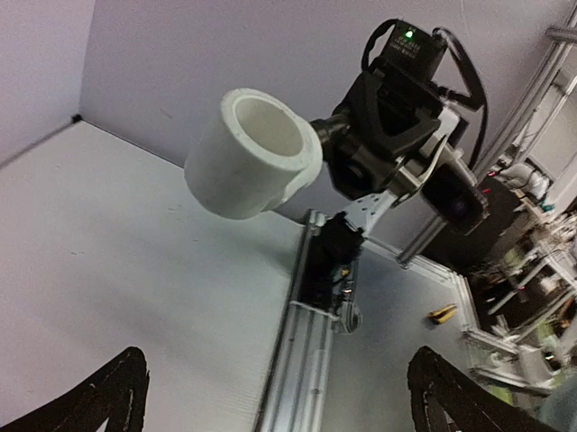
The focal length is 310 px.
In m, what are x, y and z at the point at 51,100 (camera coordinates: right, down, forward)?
(-0.610, -0.294, 0.624)

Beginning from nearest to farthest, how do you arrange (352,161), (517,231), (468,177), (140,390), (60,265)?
1. (140,390)
2. (352,161)
3. (468,177)
4. (60,265)
5. (517,231)

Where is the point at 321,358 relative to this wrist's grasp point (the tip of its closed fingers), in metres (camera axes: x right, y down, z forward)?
(0.071, 0.209, 0.402)

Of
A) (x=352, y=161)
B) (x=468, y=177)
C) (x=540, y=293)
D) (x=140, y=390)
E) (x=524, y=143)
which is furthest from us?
(x=524, y=143)

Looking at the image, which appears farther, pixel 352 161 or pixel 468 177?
pixel 468 177

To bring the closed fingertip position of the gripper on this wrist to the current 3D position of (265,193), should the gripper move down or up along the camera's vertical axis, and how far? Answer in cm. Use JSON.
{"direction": "up", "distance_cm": 5.7}

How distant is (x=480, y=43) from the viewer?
18.98 inches

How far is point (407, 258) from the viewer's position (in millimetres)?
801

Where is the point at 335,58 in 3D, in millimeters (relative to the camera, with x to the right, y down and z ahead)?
(114, -317, 580)

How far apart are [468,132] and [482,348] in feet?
1.898

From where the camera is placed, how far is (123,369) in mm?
77

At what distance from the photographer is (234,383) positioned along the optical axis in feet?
1.371

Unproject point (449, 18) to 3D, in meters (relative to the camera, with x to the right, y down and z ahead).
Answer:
(0.341, -0.390, 0.472)

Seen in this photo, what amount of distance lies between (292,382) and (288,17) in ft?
2.251

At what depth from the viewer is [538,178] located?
4.650 ft

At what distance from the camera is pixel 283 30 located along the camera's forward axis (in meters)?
0.568

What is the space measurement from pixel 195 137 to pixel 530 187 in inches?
75.09

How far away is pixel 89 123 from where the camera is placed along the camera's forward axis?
0.782 meters

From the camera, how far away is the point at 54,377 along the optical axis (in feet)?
0.989

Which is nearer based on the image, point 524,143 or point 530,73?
point 530,73

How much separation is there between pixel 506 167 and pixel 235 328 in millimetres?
2053

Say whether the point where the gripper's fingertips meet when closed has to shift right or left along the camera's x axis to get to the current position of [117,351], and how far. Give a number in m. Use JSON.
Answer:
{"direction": "left", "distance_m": 0.242}

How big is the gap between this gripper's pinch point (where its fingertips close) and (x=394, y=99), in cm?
18.2

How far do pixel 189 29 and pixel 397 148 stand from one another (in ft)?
2.108

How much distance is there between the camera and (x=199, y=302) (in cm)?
50.4

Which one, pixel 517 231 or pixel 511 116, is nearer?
pixel 511 116

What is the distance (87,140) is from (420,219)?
909 mm
